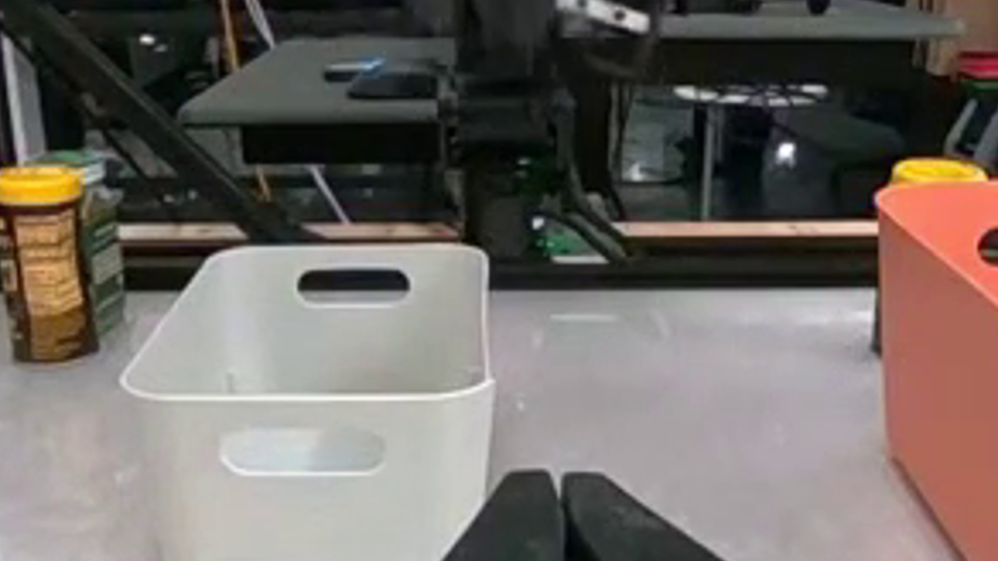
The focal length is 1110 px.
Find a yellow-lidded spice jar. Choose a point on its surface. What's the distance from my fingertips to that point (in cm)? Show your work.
Where the fingertips would meet: pixel (554, 519), depth ≈ 10.9 cm
Yellow-lidded spice jar: pixel (35, 193), depth ≈ 61.1 cm
Forward = object depth - fingertip depth = 61.1 - 10.9 = 50.2 cm
Right of the fingertips ≈ -23.8 cm
Down from the fingertips ≈ -9.4 cm
Distance = √(forward² + right² + down²) = √(50.2² + (-23.8)² + (-9.4)²) = 56.3 cm
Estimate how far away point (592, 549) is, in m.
0.09
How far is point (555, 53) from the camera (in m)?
0.59
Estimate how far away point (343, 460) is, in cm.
41.3
